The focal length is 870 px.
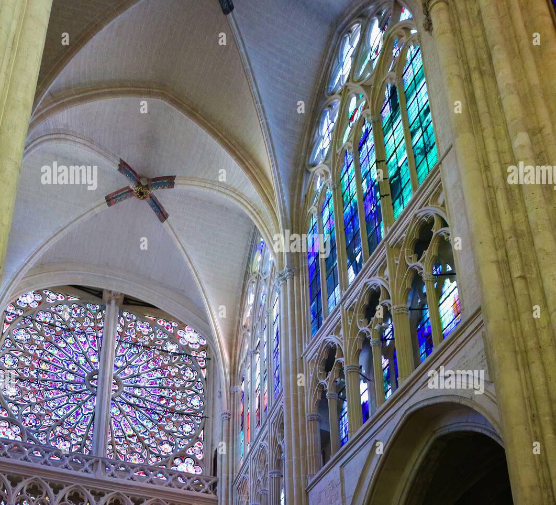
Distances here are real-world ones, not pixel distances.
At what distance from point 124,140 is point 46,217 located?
9.62 ft

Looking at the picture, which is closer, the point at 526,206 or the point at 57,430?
the point at 526,206

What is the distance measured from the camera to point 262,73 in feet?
56.2

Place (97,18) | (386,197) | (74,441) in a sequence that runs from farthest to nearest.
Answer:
(74,441) > (97,18) > (386,197)

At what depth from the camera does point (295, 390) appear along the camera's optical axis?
14.9 metres

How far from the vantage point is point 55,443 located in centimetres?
1963

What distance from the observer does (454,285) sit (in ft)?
35.9

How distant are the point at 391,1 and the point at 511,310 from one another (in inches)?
319

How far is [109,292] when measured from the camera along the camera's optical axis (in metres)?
22.8

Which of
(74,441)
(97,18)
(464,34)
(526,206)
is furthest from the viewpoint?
(74,441)

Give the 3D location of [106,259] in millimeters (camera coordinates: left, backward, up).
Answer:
(4417, -22628, -191)

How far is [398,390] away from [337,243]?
4155 millimetres

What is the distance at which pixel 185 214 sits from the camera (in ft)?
68.8

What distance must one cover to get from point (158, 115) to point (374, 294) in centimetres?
794

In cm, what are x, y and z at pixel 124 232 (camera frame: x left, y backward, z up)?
(382, -2181, 51)

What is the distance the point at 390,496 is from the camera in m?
11.4

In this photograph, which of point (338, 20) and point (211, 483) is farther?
point (211, 483)

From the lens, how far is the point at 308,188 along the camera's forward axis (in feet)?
56.1

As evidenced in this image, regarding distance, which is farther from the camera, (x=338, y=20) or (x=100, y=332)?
(x=100, y=332)

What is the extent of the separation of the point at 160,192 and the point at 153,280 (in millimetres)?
3433

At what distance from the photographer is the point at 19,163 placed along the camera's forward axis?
6.79 metres

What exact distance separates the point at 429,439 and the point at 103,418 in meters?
11.4

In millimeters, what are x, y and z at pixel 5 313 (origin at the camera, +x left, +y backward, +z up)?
(6567, -21209, -1466)
